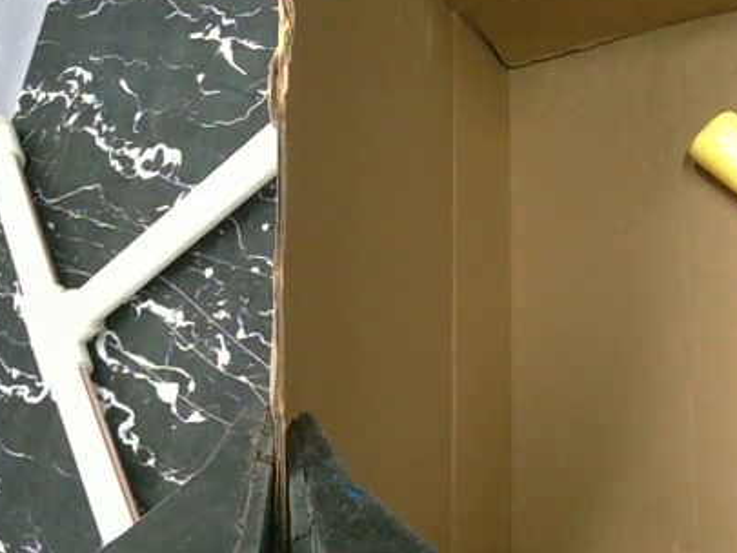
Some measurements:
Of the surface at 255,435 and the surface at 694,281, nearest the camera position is the surface at 255,435.
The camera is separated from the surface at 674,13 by 15 in.
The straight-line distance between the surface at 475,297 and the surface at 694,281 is 4 in.
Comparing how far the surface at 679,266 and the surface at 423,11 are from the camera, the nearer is the surface at 423,11.
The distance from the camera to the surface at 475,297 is 13 in.
